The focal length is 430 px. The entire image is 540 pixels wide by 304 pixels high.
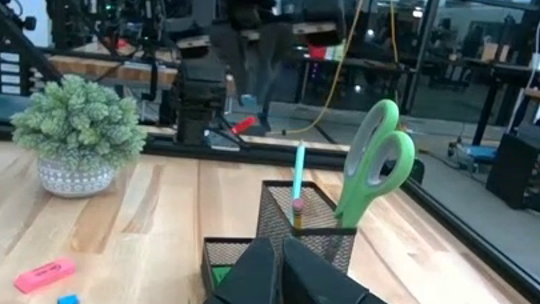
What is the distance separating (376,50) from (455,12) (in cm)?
85.9

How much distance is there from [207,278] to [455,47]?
15.265ft

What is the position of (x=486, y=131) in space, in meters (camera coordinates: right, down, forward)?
(2.151, -0.200, 4.462)

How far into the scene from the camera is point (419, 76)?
4590 mm

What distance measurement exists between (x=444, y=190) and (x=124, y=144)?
3317 mm

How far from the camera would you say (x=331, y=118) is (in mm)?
4675

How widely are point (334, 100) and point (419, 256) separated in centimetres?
422.1

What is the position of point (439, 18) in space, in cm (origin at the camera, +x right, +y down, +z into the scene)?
(166.5, -131.7, 446.2)

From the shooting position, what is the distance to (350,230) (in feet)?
1.082

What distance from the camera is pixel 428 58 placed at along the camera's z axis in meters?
4.543

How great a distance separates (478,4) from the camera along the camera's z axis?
4.386 m

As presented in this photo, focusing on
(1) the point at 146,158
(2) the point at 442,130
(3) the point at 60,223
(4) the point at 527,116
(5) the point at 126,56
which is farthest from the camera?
(2) the point at 442,130

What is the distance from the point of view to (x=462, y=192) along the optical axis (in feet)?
11.267

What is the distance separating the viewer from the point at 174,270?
416mm

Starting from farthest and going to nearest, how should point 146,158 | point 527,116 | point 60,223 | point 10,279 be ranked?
point 527,116, point 146,158, point 60,223, point 10,279

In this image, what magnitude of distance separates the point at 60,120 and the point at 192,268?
224 mm

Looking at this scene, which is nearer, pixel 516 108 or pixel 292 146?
pixel 292 146

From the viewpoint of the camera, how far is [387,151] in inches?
12.28

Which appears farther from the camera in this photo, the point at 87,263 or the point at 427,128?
the point at 427,128

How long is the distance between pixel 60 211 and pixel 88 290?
161mm

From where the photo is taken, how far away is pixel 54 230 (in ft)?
1.473

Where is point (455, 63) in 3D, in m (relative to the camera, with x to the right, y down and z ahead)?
(1.853, -0.883, 4.516)

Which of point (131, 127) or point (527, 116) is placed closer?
point (131, 127)
